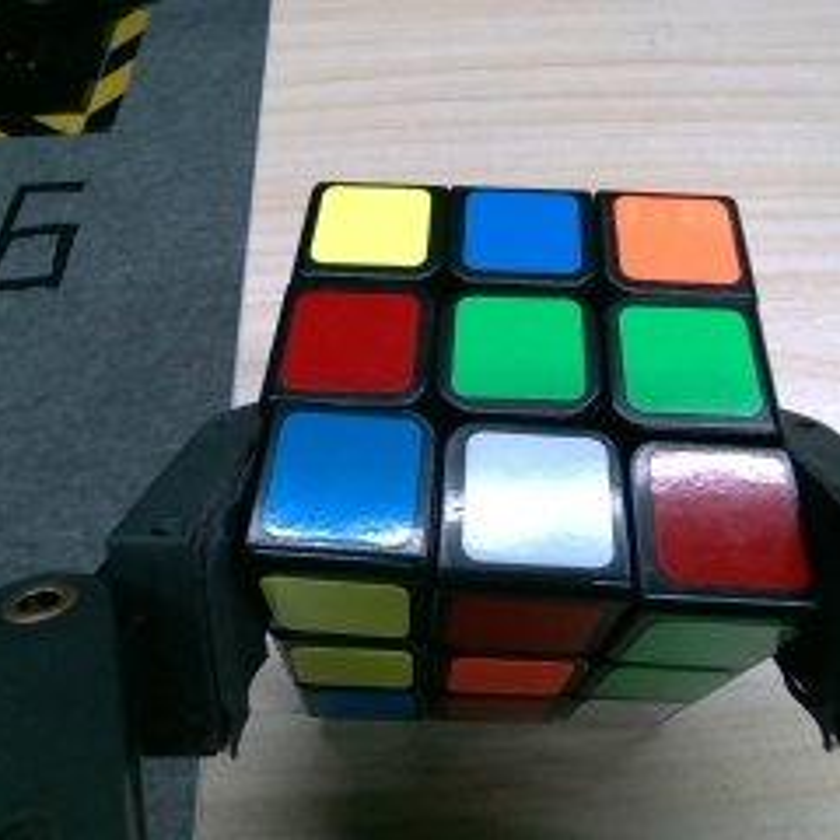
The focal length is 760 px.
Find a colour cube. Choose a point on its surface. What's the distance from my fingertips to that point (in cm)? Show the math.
Where the fingertips would meet: at (509, 471), depth: about 11.4 cm
Colour cube: at (523, 558), depth: about 6.8 cm
Ahead = object depth - fingertip depth = 6.8 - 11.4 = -4.6 cm
Right of the fingertips: about -0.3 cm
Down from the fingertips: about 0.5 cm
Total distance = sqrt(ahead^2 + right^2 + down^2) = sqrt((-4.6)^2 + (-0.3)^2 + 0.5^2) = 4.6 cm
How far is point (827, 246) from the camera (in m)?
0.17
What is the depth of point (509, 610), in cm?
7.0
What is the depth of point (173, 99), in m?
1.22
